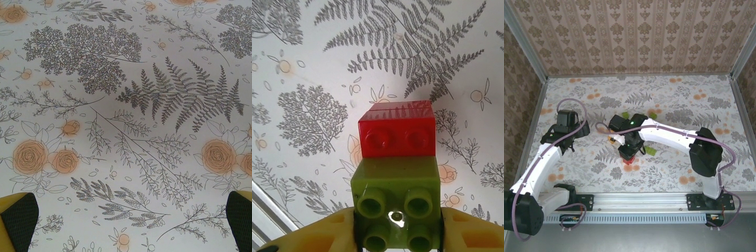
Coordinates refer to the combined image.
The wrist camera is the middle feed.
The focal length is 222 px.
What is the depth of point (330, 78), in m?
0.165
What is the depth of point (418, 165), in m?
0.087
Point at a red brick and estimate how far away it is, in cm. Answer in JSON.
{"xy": [397, 130], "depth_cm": 9.2}
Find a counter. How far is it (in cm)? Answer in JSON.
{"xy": [298, 56], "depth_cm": 16.3}
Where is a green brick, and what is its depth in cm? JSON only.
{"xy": [395, 186], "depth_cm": 7.9}
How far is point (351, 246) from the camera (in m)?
0.077
